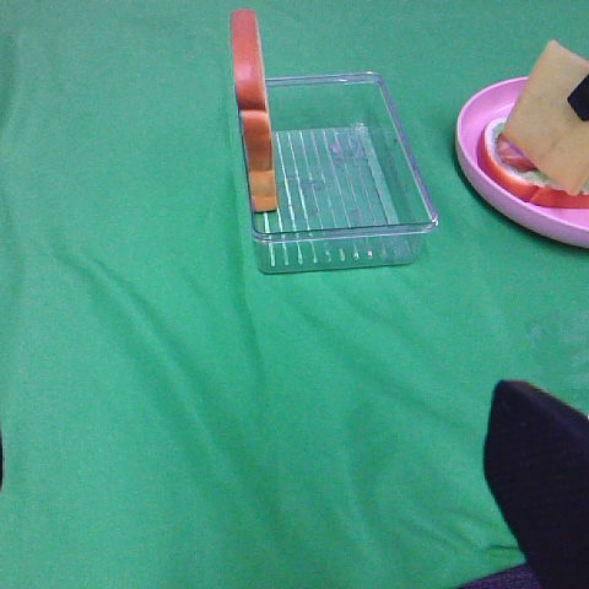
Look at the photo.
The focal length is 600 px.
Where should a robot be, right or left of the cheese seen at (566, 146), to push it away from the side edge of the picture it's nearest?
Right.
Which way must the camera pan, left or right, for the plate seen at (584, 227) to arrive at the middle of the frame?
Right.
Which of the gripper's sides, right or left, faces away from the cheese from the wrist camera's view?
Left.
